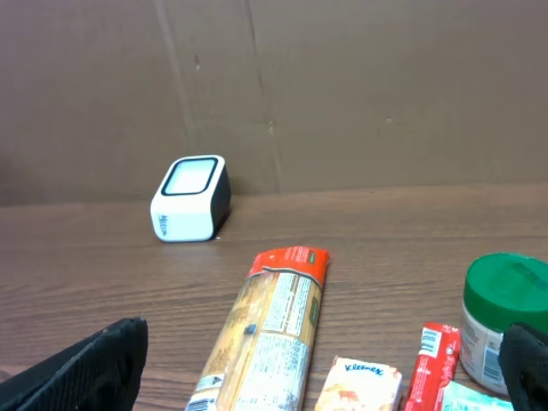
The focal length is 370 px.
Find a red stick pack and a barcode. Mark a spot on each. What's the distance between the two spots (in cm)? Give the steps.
Red stick pack: pixel (436, 363), depth ≈ 28.9 cm
Barcode: pixel (432, 336), depth ≈ 31.4 cm
Difference in the image plane ≈ 1.3 cm
Depth difference = 31.4 − 28.9 = 2.5 cm
Distance = √(difference in the image plane² + depth difference²) = √(1.3² + 2.5²) = 2.8 cm
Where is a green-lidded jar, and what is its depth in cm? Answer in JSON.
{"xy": [515, 290], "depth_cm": 25.0}
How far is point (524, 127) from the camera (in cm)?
56.3
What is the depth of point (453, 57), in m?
0.533
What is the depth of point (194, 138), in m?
0.636
